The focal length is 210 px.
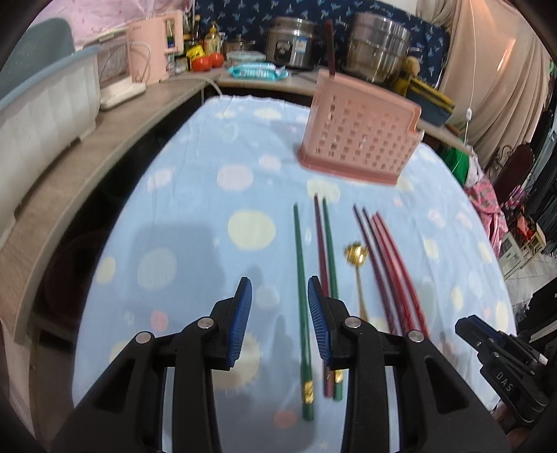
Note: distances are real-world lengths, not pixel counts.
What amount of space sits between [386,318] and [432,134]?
76.3 cm

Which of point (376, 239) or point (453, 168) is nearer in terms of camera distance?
point (376, 239)

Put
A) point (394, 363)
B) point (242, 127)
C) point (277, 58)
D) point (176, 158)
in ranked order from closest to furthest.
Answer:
point (394, 363)
point (176, 158)
point (242, 127)
point (277, 58)

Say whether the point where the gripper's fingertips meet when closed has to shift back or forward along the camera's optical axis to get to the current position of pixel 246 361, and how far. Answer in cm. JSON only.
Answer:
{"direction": "forward", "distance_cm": 2.2}

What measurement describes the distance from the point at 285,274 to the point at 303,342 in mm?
69

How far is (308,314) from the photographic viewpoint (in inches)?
7.36

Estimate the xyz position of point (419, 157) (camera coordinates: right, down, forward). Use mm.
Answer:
(365, -178, 447)

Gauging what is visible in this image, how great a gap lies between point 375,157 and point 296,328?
0.27m

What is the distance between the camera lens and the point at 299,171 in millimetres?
308

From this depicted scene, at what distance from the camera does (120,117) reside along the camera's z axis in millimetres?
307

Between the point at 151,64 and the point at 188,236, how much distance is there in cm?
60.0

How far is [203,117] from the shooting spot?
0.38m

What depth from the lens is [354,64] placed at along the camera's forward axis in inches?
26.00

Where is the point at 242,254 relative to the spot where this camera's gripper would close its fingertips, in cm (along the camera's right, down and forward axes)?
(-3.7, -0.6, 8.5)

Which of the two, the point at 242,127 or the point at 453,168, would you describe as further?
the point at 453,168

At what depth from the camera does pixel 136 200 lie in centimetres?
23.8

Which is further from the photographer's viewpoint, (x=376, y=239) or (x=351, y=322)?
(x=376, y=239)

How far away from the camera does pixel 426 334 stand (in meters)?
0.18

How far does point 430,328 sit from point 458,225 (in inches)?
9.35

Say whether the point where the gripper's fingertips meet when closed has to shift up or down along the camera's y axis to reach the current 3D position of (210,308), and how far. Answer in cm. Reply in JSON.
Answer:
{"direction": "down", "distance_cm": 4.0}

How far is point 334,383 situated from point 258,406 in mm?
69

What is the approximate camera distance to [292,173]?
0.991 feet

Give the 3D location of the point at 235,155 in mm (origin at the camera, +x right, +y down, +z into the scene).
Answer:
(-66, -108, 309)

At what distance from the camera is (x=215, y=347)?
67 millimetres

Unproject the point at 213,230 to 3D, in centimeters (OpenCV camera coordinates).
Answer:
(-7.1, 0.5, 22.7)

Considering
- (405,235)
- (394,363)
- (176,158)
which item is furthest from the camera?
(176,158)

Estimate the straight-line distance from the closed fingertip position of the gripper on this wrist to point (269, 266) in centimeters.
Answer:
8.2
